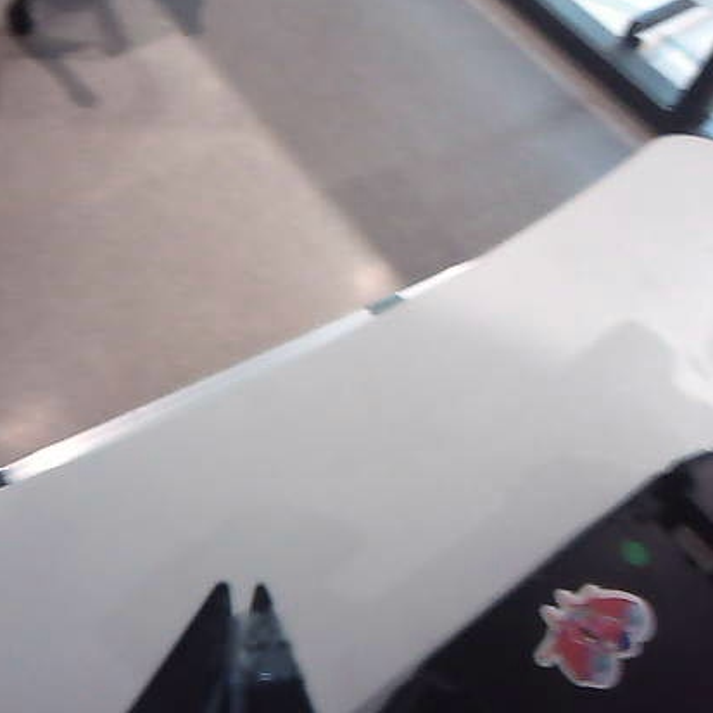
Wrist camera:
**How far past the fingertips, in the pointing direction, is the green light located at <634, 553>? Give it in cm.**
The green light located at <634, 553>: 16.4 centimetres.

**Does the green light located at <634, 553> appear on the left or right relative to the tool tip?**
Easy: right.

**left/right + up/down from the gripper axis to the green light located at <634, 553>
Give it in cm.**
It's 13.6 centimetres right and 16.2 centimetres down in the gripper's frame.

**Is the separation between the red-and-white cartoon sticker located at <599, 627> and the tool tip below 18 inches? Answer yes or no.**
Yes

